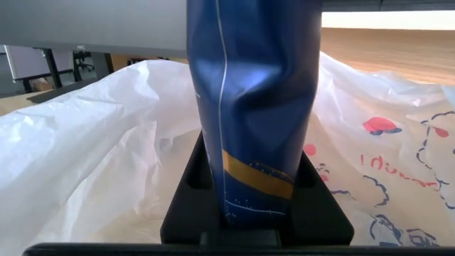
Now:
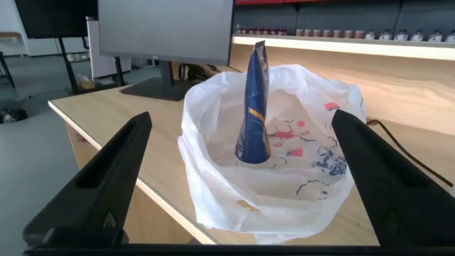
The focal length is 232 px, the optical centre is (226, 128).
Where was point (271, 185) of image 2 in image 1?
out of view
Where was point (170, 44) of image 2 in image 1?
[101, 27]
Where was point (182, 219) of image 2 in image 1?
out of view
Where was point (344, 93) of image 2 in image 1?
[416, 103]
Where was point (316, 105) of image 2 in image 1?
[348, 124]
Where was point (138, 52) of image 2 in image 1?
[52, 40]
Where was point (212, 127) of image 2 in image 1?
[141, 194]
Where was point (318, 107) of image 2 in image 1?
[353, 127]
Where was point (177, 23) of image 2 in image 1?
out of view
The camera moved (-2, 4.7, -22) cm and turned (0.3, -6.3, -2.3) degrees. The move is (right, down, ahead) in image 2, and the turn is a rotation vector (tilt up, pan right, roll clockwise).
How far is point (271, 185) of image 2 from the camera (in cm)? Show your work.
Match in image 1: out of view, so can't triangulate
Depth by eye ≈ 30.9 cm
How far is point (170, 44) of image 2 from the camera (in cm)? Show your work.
Match in image 1: (101, 27)
Lens distortion: small
Corrected for the turn = (101, 27) rotated by (-0.3, 6.3, 2.3) degrees = (136, 29)
Shift in x = 136 - 170 = -34 px
Pixels from centre = 136 - 226 = -90 px
Depth = (focal length × move right - pixels from centre × move ahead) / shift = (232 × (-2) - (-90) × (-22)) / (-34) = (-464 - 1980) / (-34) = -2444 / (-34) = 71.9 cm
